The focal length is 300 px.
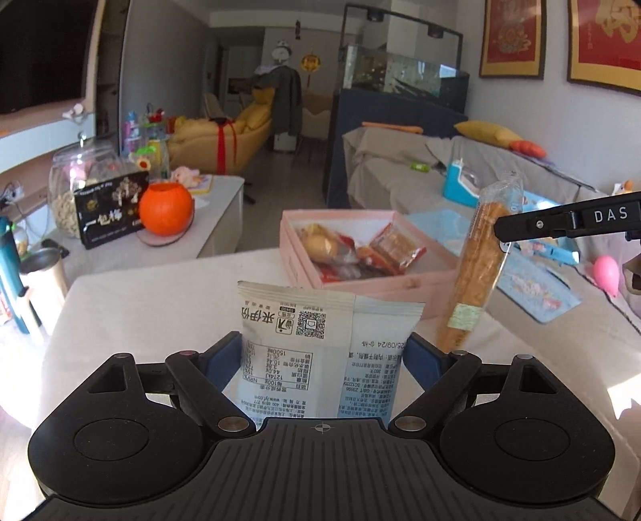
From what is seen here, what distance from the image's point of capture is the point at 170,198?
66.6cm

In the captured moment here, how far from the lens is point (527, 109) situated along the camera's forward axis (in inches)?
50.40

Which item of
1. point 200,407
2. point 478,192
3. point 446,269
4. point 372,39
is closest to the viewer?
point 200,407

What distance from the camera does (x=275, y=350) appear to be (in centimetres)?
12.6

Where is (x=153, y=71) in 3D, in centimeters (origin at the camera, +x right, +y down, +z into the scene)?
(-202.6, -232.5, 263.6)

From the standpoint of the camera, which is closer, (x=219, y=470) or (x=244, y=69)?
(x=219, y=470)

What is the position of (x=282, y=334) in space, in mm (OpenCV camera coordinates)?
(-17, 30, 126)

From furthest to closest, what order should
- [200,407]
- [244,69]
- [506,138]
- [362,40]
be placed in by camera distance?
[244,69] → [362,40] → [506,138] → [200,407]

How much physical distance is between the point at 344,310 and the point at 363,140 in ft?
5.77

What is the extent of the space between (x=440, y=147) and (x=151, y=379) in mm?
2042

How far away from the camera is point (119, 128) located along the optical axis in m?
2.12

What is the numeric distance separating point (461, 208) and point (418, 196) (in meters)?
0.18

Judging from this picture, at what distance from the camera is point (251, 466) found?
0.05 meters

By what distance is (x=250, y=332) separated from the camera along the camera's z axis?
12.7cm

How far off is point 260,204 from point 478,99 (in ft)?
5.90

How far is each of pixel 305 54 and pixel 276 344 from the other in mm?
5874

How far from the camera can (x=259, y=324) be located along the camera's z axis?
0.417 feet

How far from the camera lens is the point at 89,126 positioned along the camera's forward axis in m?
1.62

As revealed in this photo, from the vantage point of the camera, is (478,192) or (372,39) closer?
(478,192)

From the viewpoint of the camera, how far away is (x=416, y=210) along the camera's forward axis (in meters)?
1.05

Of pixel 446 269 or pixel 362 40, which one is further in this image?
pixel 362 40

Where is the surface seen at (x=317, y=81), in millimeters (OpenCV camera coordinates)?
(-67, -3344, 4755)

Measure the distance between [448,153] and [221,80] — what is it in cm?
553.8
